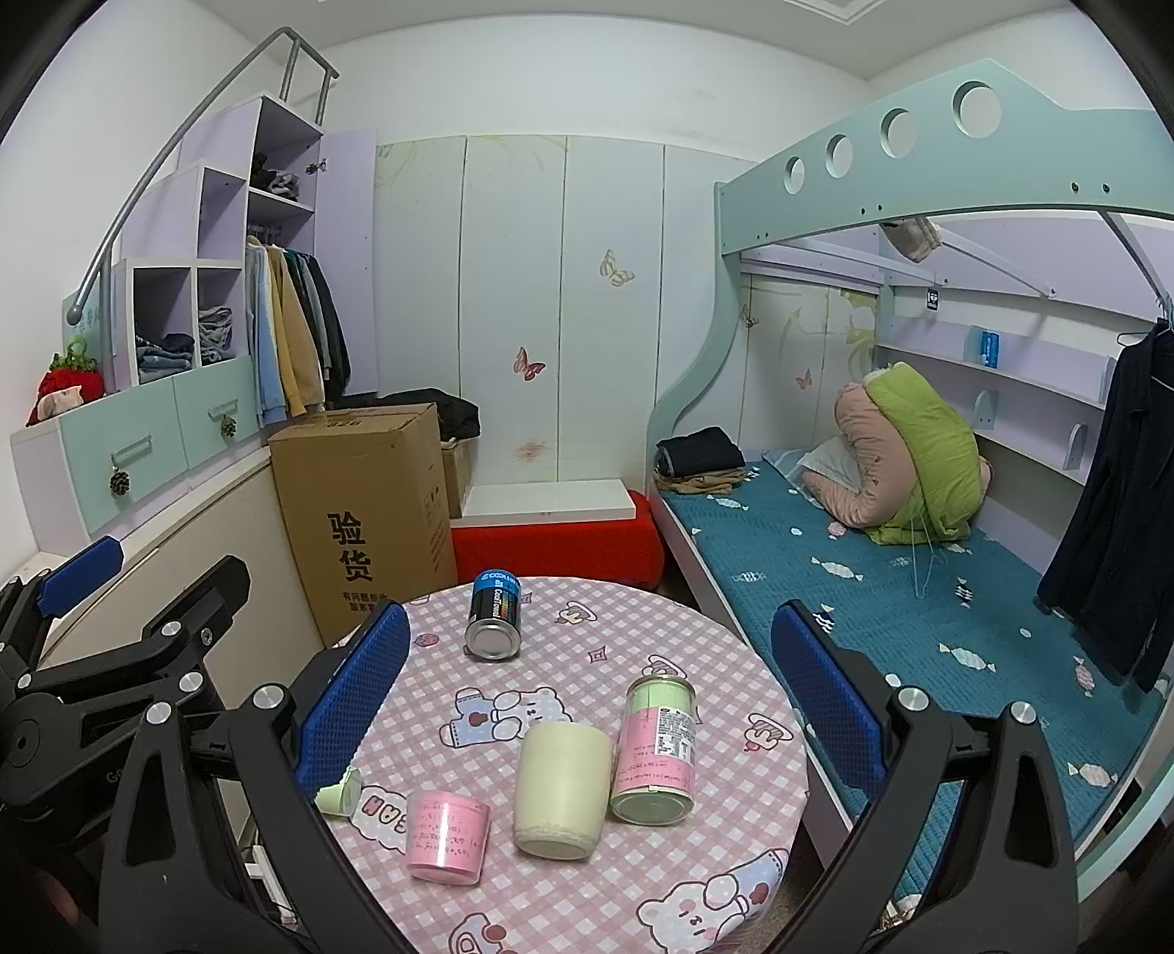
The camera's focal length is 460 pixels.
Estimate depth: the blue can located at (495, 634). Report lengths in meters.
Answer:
It's 0.482 meters away.
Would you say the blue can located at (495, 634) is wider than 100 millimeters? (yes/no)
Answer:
no
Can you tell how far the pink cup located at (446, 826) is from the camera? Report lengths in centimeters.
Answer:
Close to 24.8 centimeters.
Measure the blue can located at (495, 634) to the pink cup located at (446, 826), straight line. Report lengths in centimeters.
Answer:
Estimated: 24.7 centimeters.
